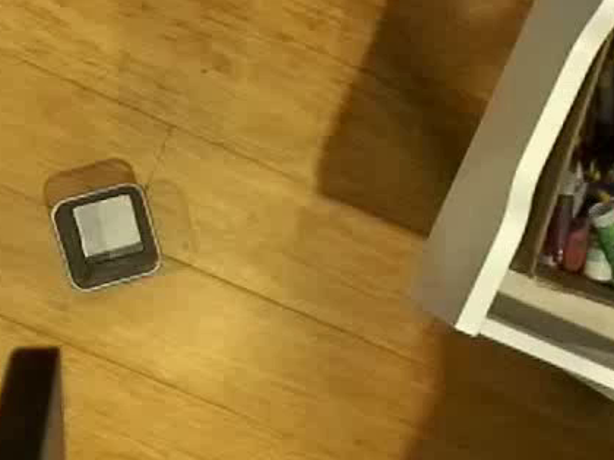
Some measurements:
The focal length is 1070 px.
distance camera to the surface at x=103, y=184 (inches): 46.4
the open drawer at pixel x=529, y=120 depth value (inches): 32.0
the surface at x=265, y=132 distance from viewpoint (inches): 47.5
